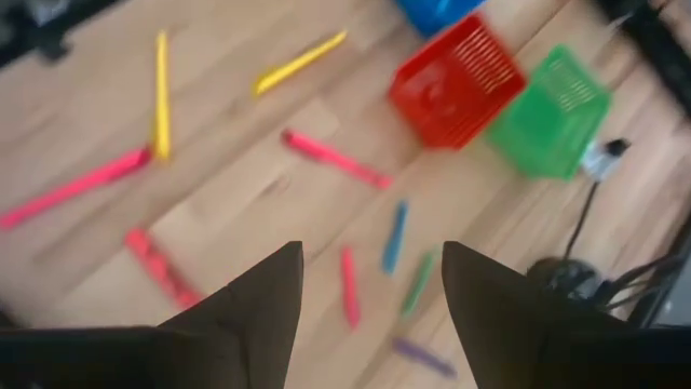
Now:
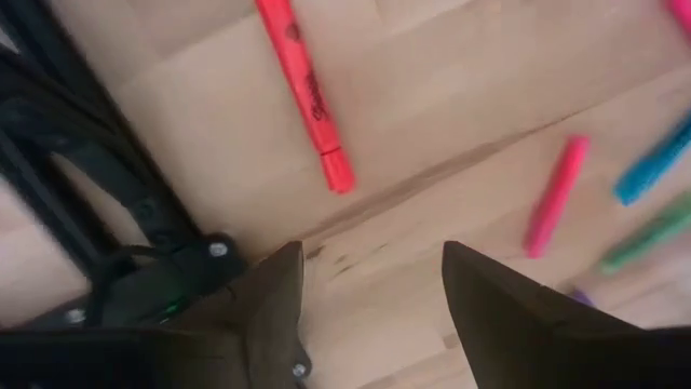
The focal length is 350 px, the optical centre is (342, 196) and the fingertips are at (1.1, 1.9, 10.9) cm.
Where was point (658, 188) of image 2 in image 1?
[407, 256]
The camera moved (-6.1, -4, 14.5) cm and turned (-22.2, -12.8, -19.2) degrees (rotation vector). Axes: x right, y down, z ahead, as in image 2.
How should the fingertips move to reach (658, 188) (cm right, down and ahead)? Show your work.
Match in image 1: (407, 256)
Lens distortion: small
With the camera's turn undone = (407, 256) rotated by (22.2, 12.8, 19.2) degrees = (490, 153)
Disparity in x = 490 - 658 = -168 px
Pixels from centre = 490 - 342 = 148 px
Depth = (focal length * move right - pixels from centre * move ahead) / disparity = (350 * (-6.1) - 148 * 14.5) / (-168) = (-2135 - 2146) / (-168) = -4281 / (-168) = 25.5 cm
Right of the camera ≈ 23.3 cm
Down from the camera ≈ -0.6 cm
Offset = (right, down, depth) - fingertips = (23.3, -0.6, 25.5) - (1.1, 1.9, 10.9) = (22.2, -2.5, 14.6) cm
Would the fingertips close on that exact spot? no
